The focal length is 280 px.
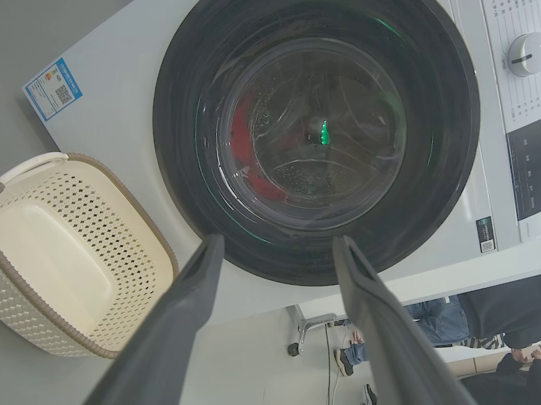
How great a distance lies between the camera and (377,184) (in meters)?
0.447

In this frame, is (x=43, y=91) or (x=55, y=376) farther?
(x=43, y=91)

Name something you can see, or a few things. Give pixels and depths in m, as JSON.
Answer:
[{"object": "door", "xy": [452, 113], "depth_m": 0.354}]

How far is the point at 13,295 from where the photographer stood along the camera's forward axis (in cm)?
30.1

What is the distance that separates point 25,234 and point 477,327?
2005mm

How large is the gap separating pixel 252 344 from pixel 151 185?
0.707 meters

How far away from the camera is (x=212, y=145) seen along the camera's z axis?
465 millimetres

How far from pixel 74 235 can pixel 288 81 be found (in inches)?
18.13

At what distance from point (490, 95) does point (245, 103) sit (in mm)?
362

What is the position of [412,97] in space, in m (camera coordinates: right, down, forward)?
(0.201, -0.148, 0.382)

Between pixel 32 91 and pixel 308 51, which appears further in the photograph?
pixel 32 91

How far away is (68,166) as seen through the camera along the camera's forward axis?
0.405 m

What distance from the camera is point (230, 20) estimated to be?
0.382 metres

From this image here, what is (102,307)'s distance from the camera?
50.4 centimetres

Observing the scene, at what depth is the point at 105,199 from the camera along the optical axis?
475 millimetres

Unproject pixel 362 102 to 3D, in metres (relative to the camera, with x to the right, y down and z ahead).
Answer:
(0.144, -0.155, 0.427)

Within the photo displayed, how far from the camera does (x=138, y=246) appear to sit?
0.521 metres

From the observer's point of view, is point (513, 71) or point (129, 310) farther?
point (129, 310)
